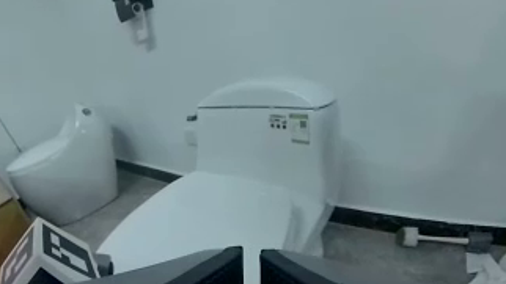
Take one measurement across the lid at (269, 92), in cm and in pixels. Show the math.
Real span ≈ 31.3 cm
Edges: (213, 92), (334, 94)
Span in the image = √((334 − 213)² + (94 − 92)²) = 121 px
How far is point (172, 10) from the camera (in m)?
0.919
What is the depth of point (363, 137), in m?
0.772
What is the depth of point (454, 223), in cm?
70.1
